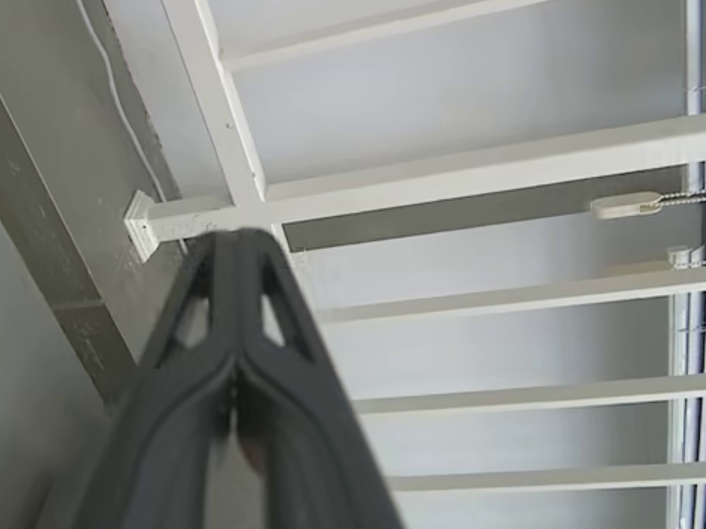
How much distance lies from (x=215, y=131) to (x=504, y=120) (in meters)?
0.472

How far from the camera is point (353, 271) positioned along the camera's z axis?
4.056 feet

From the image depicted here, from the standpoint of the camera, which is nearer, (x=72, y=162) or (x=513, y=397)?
(x=72, y=162)

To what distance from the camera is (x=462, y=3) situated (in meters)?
0.749

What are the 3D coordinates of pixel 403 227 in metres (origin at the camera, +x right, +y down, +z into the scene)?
(0.075, -0.059, 1.148)

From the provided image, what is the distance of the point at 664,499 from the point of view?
131.5cm

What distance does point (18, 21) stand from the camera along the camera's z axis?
705 mm

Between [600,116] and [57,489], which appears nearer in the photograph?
[57,489]

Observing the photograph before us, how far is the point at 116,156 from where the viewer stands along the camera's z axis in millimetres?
899

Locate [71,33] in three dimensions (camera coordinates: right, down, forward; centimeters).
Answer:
(-33.3, -27.8, 81.9)

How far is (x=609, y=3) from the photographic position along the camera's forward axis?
0.994 metres

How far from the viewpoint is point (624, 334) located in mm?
1237

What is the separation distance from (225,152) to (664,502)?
3.123ft

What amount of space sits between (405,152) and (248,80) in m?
0.263

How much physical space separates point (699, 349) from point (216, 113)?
0.730m

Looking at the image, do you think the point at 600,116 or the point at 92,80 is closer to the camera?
the point at 92,80

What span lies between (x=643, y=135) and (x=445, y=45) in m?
0.304

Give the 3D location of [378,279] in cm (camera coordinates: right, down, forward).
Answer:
(3.9, 2.2, 124.4)

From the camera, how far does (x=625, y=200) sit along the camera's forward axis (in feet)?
3.263

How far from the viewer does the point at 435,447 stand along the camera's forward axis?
1333 millimetres

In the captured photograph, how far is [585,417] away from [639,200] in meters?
0.437
